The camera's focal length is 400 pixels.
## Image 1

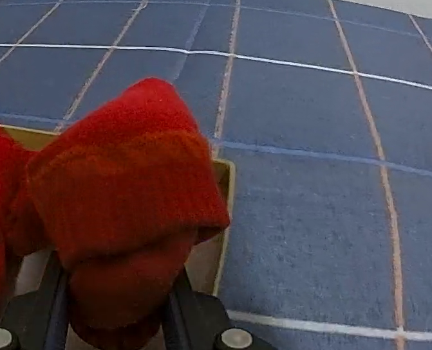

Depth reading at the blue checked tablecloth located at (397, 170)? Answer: Approximately 17.0 cm
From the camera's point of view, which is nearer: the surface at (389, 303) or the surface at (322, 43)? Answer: The surface at (389, 303)
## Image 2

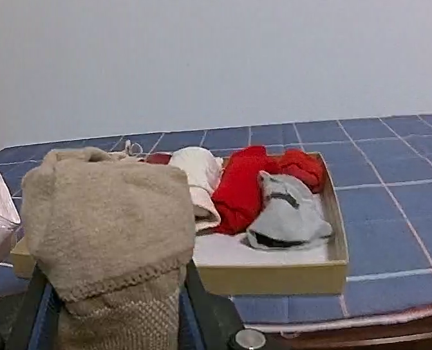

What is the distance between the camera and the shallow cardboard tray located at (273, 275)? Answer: Approximately 27.8 cm
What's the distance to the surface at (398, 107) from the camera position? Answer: Approximately 71.2 cm
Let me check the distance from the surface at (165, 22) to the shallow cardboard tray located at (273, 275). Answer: Approximately 56.7 cm
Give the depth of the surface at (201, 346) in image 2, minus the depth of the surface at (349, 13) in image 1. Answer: -21.3 cm
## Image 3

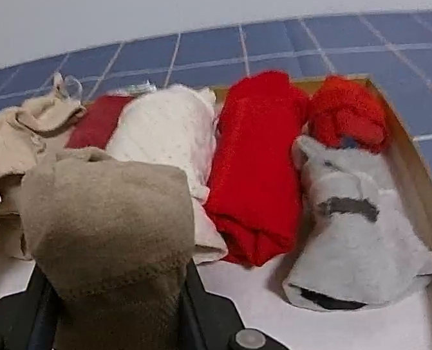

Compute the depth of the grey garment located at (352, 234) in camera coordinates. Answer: Approximately 15.9 cm
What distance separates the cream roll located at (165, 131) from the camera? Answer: Approximately 18.4 cm
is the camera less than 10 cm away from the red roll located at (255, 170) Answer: Nope
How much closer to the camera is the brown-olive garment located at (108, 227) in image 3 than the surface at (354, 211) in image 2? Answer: 30.8 cm
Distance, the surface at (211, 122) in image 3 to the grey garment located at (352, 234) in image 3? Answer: Approximately 9.7 cm
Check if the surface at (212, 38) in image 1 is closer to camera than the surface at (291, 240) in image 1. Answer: Nope
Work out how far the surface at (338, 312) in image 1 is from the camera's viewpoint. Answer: Approximately 12.3 cm
